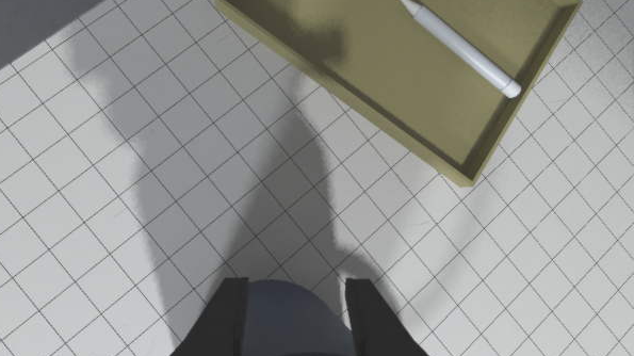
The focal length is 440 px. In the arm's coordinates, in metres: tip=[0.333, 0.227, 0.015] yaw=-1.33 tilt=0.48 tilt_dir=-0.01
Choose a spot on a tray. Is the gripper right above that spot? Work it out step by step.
Tray: pixel (372, 37)
Going straight down, the gripper lands at: (270, 252)
Offset right in the picture ≈ 0.054 m
Offset up in the picture ≈ 0.116 m
Picture right, in the arm's axes = (cos(yaw), sin(yaw)) = (cos(-1.33), sin(-1.33)) = (0.238, -0.971)
Picture up, in the arm's axes = (-sin(yaw), cos(yaw)) = (0.971, 0.238)
Move = offset right · picture right + offset up · picture up = 0.054 · (0.238, -0.971) + 0.116 · (0.971, 0.238) = (0.125, -0.025) m
Target = tip + move = (0.333, 0.227) + (0.125, -0.025) = (0.458, 0.202) m
Distance to move = √(0.125² + (-0.025)²) = 0.127 m
Lined up (within 0.02 m)? 0.127 ≥ 0.02, so no
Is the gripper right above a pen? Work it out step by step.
Pen: pixel (461, 48)
Going straight down, the gripper lands at: (270, 252)
Offset right in the picture ≈ 0.103 m
Offset up in the picture ≈ 0.111 m
Picture right, in the arm's axes = (cos(yaw), sin(yaw)) = (cos(-1.33), sin(-1.33)) = (0.238, -0.971)
Picture up, in the arm's axes = (-sin(yaw), cos(yaw)) = (0.971, 0.238)
Move = offset right · picture right + offset up · picture up = 0.103 · (0.238, -0.971) + 0.111 · (0.971, 0.238) = (0.132, -0.074) m
Target = tip + move = (0.333, 0.227) + (0.132, -0.074) = (0.465, 0.153) m
Distance to move = √(0.132² + (-0.074)²) = 0.151 m
Lined up (within 0.02 m)? 0.151 ≥ 0.02, so no
